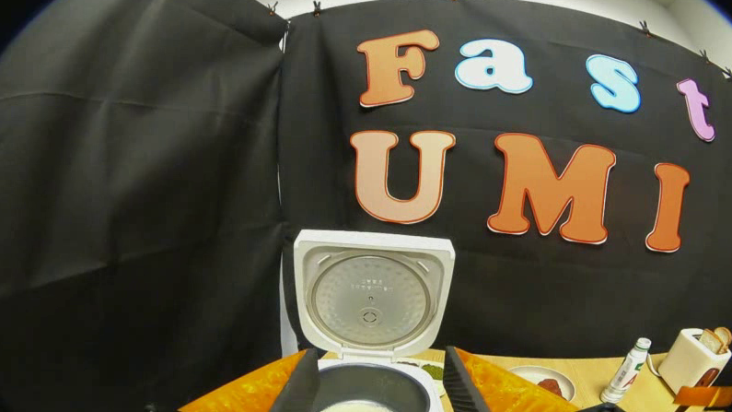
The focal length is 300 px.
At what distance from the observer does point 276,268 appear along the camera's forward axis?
106.9 centimetres

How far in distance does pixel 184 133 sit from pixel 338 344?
0.69m

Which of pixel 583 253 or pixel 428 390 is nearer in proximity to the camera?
pixel 428 390

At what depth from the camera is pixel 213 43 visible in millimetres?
710

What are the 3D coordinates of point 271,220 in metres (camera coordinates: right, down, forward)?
(-0.353, 0.057, 1.054)

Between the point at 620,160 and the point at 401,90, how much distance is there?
724 mm

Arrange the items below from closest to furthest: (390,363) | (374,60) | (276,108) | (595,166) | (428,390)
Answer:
(428,390)
(390,363)
(595,166)
(374,60)
(276,108)

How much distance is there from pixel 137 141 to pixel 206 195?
28.7cm

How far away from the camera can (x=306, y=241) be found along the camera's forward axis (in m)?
0.42

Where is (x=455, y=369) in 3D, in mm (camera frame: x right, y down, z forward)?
(42, 87, 115)

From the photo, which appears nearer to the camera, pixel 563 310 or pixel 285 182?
pixel 563 310

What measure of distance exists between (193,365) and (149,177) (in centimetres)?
60.0

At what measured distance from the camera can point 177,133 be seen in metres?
0.63

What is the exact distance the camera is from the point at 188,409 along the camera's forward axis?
6.9 centimetres

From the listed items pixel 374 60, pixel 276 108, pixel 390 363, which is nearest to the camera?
pixel 390 363

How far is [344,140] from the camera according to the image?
1.02 metres

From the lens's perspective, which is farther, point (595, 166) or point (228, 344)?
point (228, 344)

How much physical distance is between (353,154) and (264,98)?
0.42 metres

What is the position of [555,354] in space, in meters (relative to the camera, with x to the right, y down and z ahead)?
(0.610, 0.523, 0.684)

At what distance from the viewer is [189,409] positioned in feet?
0.23

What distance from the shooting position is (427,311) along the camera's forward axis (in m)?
0.42

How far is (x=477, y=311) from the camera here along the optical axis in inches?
31.38

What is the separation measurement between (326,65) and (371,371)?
113.9cm
